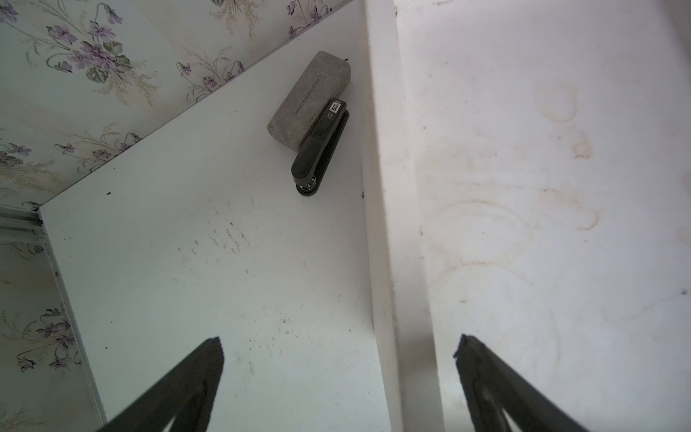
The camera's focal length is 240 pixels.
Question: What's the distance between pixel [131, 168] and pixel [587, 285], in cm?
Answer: 60.1 centimeters

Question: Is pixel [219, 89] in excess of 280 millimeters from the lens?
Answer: Yes

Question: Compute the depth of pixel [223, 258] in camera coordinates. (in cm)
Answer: 38.7 centimeters

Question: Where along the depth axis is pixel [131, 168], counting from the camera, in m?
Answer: 0.435 meters

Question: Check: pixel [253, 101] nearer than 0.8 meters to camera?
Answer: Yes

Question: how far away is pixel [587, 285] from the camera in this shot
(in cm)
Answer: 11.8 centimeters

